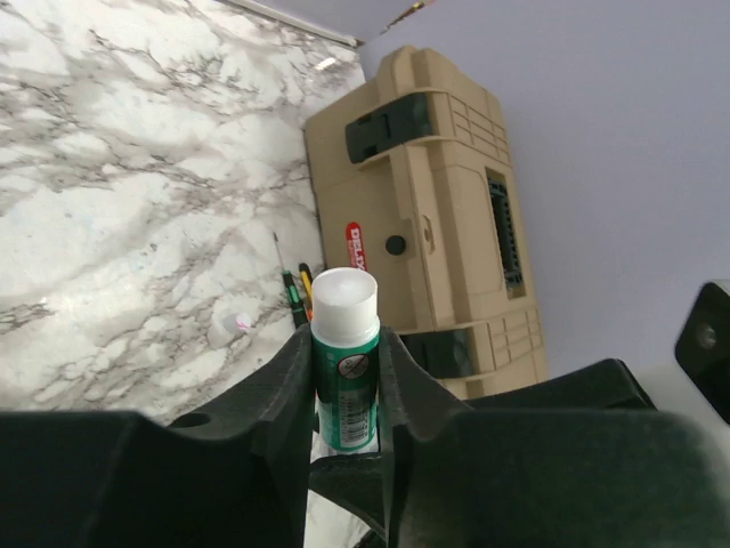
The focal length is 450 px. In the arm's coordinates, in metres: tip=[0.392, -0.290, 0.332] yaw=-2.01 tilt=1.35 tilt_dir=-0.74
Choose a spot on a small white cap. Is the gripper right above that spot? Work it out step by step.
Small white cap: pixel (346, 322)
Going straight down, the gripper lands at: (23, 387)
Offset right in the image ≈ -0.025 m (as if seen from straight overhead; perspective puts the point's pixel right of the landing spot)
Offset up in the image ≈ -0.003 m
Image right, in the arm's axes = (cos(yaw), sin(yaw)) = (cos(-2.01), sin(-2.01)) = (-0.425, -0.905)
Image up, in the arm's axes = (-sin(yaw), cos(yaw)) = (0.905, -0.425)
Move = offset right × image right + offset up × image up = -0.025 × (-0.425, -0.905) + (-0.003) × (0.905, -0.425) = (0.008, 0.024) m
New position = tip + move = (0.392, -0.290) + (0.008, 0.024) = (0.400, -0.266) m
Length of the move = √(0.008² + 0.024²) = 0.025 m
Lined up (within 0.02 m)? 0.025 ≥ 0.02, so no
